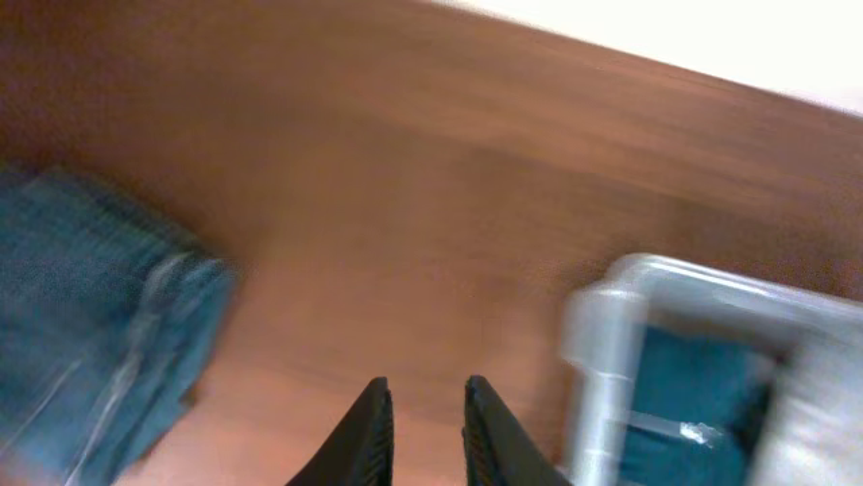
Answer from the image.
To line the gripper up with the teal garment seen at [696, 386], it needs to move 0.211 m right.
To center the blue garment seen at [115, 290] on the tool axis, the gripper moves 0.263 m left and 0.120 m down.
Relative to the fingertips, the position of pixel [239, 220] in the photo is higher.
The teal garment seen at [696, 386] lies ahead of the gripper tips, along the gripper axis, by 0.192 m.
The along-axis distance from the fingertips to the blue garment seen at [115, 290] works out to 0.233 m.
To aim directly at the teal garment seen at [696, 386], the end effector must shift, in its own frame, down.
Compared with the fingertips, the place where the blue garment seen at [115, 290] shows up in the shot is higher.
